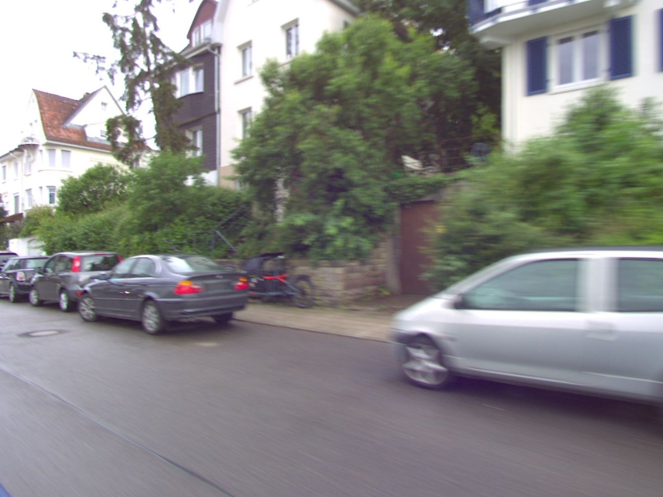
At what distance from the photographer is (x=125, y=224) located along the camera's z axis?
15.8 meters

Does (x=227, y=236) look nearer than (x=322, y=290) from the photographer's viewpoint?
No

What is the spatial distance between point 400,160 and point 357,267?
250 inches

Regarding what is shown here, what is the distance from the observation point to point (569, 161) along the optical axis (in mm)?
7930

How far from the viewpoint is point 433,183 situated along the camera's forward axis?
38.6ft

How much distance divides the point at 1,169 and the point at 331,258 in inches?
1941

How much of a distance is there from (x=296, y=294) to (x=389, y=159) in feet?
16.9

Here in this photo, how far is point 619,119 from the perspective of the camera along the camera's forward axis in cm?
830

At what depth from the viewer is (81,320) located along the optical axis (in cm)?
987

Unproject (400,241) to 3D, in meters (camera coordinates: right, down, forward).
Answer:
(1.91, -0.19, 12.52)

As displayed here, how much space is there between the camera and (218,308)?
807 cm

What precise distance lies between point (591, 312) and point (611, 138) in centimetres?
595

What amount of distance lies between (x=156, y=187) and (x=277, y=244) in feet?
19.2

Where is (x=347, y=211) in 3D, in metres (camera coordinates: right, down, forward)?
(0.40, -0.89, 11.24)

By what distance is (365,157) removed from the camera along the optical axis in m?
11.6

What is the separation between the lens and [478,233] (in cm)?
792

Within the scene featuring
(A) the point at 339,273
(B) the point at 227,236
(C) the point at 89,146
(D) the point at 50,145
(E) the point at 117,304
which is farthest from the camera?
(C) the point at 89,146

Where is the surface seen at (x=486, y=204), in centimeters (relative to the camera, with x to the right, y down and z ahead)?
(275, -76, 803)

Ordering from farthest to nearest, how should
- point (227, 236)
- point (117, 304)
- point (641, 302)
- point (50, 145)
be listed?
1. point (50, 145)
2. point (227, 236)
3. point (117, 304)
4. point (641, 302)

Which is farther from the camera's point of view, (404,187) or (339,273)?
(404,187)

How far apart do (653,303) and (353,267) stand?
7555 millimetres

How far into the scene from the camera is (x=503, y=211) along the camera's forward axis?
728 cm

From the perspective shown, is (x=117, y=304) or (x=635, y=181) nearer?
(x=635, y=181)
